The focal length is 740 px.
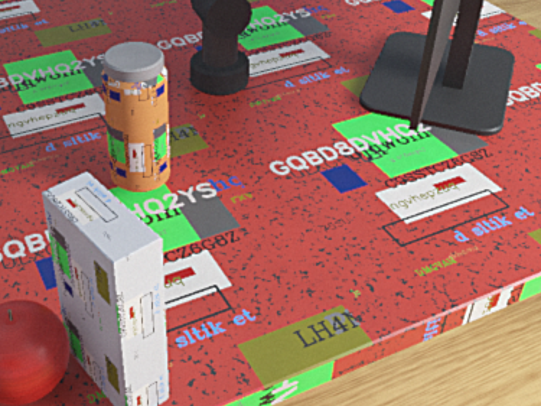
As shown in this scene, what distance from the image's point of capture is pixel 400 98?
0.94 meters

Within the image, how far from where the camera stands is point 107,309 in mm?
510

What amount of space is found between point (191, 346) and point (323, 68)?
50.1cm

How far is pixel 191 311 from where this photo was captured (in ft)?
2.19

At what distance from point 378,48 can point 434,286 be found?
0.46m

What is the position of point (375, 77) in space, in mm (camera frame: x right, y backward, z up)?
(136, -981, 163)

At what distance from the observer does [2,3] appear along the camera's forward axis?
1131mm

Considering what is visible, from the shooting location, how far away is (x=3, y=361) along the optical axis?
535 millimetres

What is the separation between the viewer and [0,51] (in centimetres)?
101.2

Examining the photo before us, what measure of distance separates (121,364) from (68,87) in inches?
20.30

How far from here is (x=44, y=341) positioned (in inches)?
21.66

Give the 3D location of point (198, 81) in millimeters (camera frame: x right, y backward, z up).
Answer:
(-91, -939, 154)

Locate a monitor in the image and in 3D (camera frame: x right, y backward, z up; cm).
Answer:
[489, 65], at (28.8, -101.7, 18.2)

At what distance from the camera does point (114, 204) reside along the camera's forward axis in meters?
0.51

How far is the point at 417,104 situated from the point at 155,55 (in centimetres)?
25.3

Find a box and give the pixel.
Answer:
[110, 292]

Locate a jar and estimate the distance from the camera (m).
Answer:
[136, 116], 0.721 m
